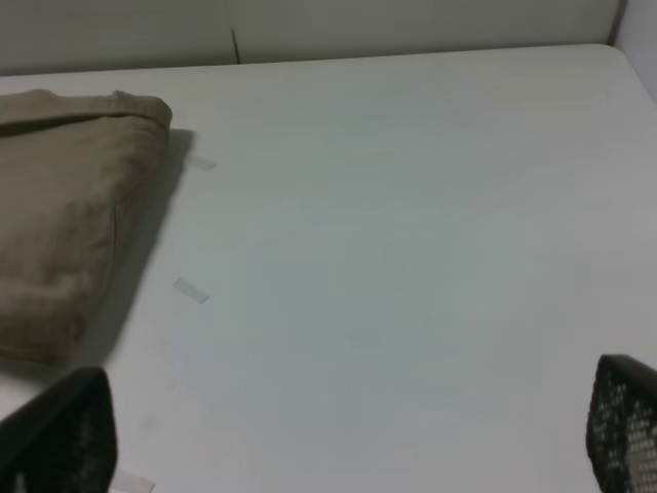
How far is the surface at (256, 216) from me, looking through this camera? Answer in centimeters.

52.2 centimeters from the camera.

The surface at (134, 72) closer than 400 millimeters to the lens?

no

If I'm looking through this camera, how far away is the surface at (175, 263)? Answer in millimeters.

Roughly 489 millimeters.

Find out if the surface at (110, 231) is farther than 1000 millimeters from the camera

no

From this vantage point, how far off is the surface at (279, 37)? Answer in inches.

Around 25.7 inches.

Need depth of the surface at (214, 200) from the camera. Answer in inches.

Close to 21.1 inches.

